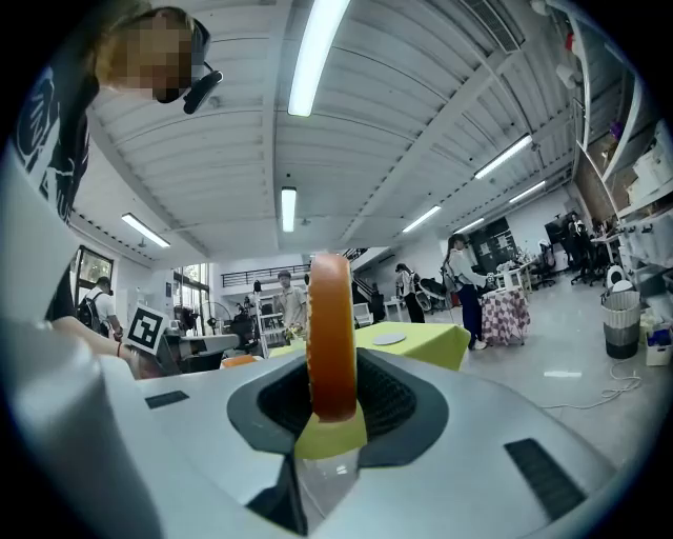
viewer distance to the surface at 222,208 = 235.4 cm
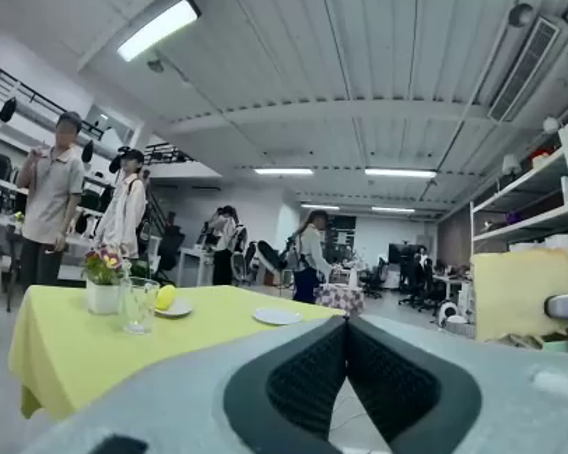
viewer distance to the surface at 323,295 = 223.5 cm
